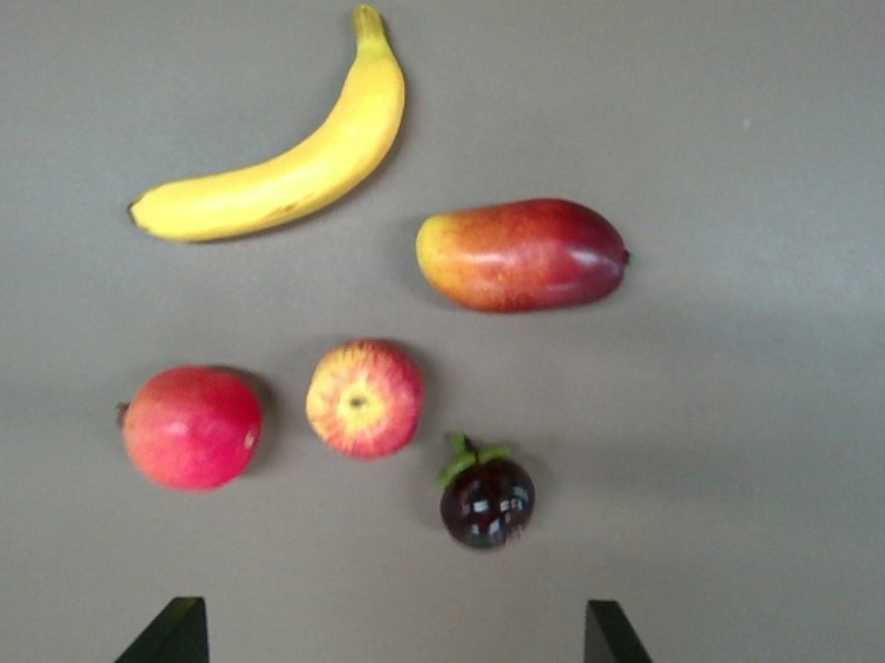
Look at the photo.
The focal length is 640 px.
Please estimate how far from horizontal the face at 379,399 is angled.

3°.

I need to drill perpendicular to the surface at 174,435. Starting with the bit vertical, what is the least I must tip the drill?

2°.

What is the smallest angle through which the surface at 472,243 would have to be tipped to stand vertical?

70°.

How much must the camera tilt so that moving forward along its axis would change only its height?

6°.

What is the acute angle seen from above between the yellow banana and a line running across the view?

40°.

